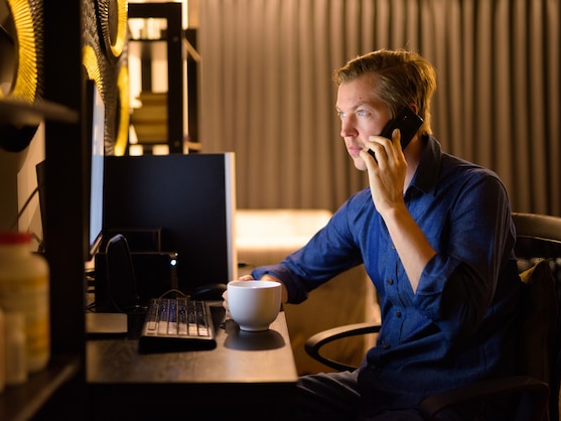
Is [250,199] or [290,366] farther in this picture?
[250,199]

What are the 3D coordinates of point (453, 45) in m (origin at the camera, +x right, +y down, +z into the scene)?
(1.07, -1.02, 4.33)

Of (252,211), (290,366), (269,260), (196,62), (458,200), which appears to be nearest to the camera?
(290,366)

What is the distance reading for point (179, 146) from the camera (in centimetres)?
282

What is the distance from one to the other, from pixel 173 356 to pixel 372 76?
34.3 inches

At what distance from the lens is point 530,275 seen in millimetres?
1424

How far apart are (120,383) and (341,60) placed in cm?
360

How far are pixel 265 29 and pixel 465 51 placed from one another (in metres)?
1.25

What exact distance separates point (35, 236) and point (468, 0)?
3504 millimetres

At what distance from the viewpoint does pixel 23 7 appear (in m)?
1.37

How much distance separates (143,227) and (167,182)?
138 millimetres

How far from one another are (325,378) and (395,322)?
21cm

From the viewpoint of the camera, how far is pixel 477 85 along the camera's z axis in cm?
439

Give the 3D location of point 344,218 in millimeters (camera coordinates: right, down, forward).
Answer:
(164, 19, 1778)

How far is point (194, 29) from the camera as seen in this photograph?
11.9 feet

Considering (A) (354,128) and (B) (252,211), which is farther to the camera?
(B) (252,211)

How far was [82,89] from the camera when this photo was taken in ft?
3.21

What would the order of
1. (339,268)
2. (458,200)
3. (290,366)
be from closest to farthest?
(290,366) → (458,200) → (339,268)

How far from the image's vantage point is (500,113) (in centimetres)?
436

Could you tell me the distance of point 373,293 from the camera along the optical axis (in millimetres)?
2760

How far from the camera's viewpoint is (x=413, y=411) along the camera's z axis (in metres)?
1.38

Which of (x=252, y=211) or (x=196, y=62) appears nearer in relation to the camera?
(x=196, y=62)

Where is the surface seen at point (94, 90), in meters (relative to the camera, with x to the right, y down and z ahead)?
(-0.37, -0.24, 1.39)
